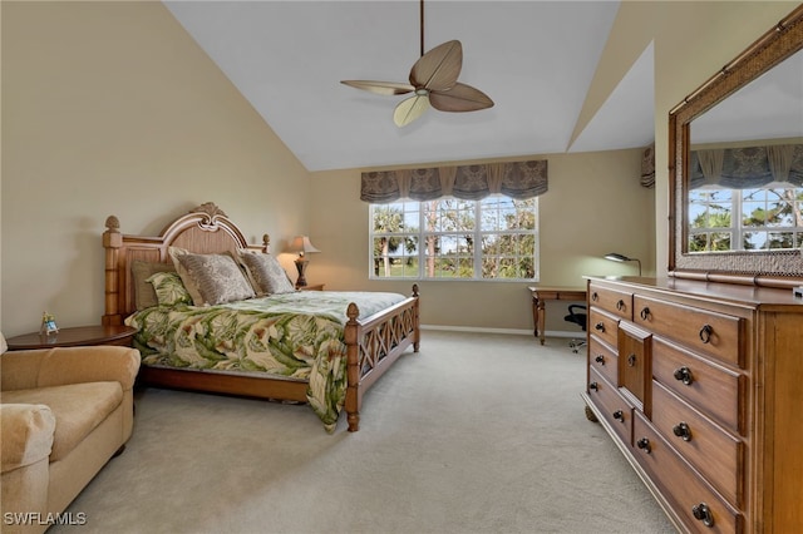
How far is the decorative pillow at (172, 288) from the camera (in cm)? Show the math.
Opposite edges: (145, 280), (192, 305)
Real span ≈ 45.1 cm
Span in the image = √((192 - 145)² + (305 - 280)²) = 53 px
Focal length ≈ 340 px
Distance from the camera = focal length · real span / span in the image = 340 · 45.1 / 53 = 289.3 cm
